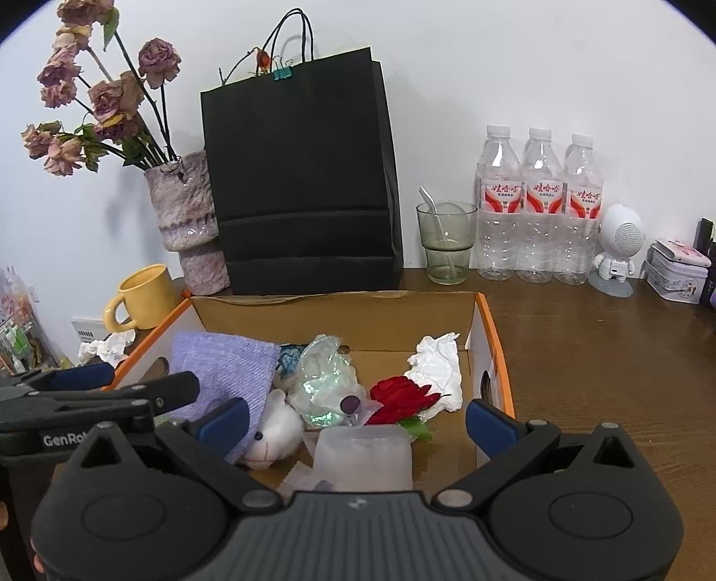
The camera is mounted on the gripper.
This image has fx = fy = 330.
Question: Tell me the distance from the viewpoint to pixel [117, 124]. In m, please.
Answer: Roughly 0.293 meters from the viewpoint.

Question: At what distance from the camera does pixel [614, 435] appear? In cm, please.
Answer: Around 6.9 centimeters.

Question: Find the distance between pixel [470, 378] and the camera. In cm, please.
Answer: Depth: 30.2 centimeters.

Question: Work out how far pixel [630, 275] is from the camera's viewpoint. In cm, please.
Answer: About 43.3 centimeters from the camera.

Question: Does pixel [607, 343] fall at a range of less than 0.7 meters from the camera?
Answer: Yes.

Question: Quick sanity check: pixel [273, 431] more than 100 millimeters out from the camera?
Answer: Yes.

